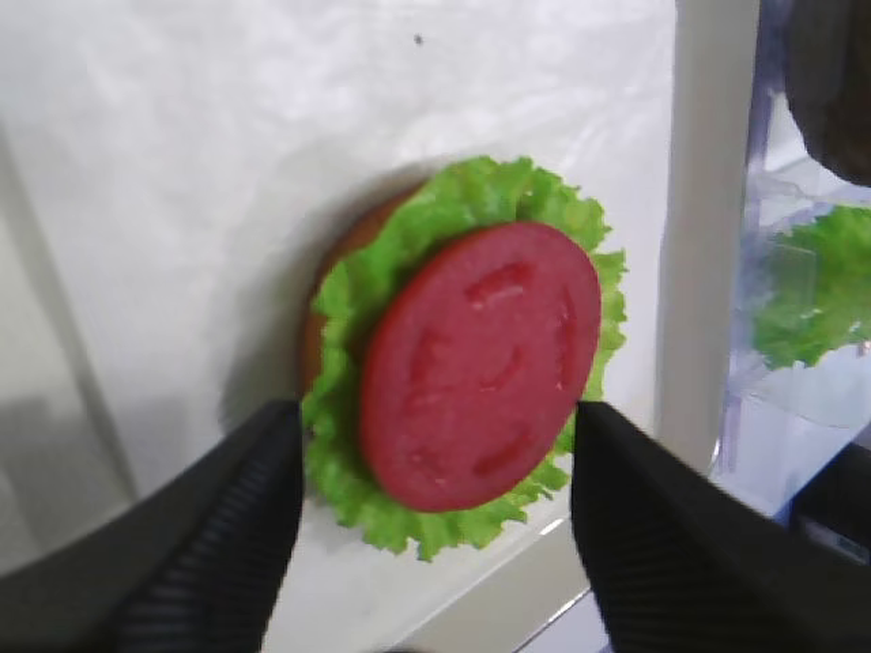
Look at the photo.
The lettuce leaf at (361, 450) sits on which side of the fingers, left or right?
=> I'm going with left.
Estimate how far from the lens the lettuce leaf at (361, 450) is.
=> It's about 169 millimetres away.
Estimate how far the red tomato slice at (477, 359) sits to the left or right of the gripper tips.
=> Probably 10 millimetres right.
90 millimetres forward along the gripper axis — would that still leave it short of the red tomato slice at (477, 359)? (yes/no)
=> no
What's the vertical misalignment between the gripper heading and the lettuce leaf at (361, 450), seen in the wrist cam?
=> It's 28 millimetres down.
